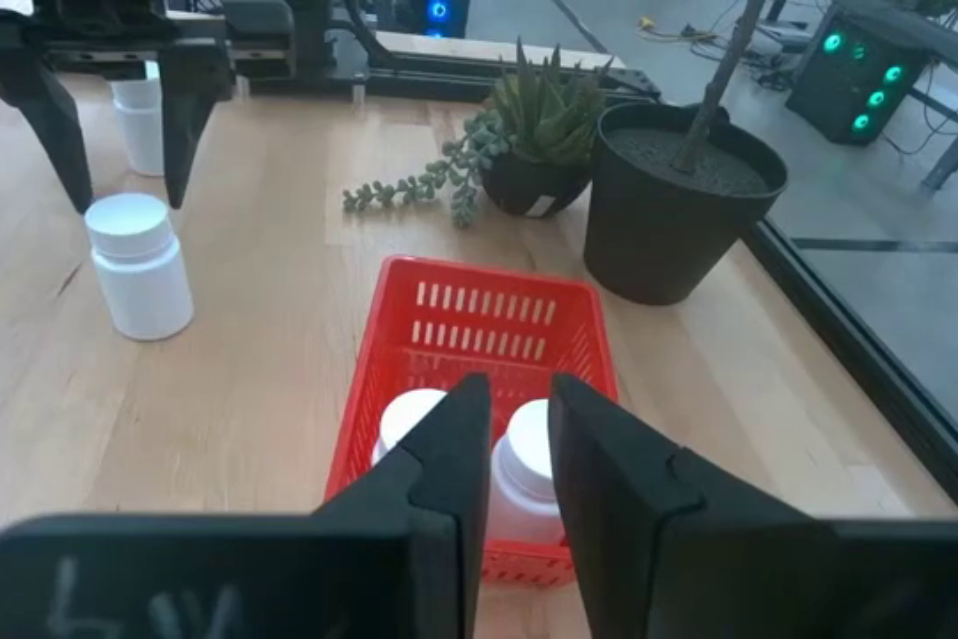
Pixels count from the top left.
Depth-wise, along the approach, the black pot at <664, 228> lies in front of the fingers by 25 cm.
The distance from the camera to the basket at <462, 318> is 32 cm.
The lateral offset of the white cap at <128, 215> from the gripper fingertips is 17 cm left.
The forward offset of the white cap at <128, 215> from the gripper's fingertips along the gripper's axis is 18 cm.
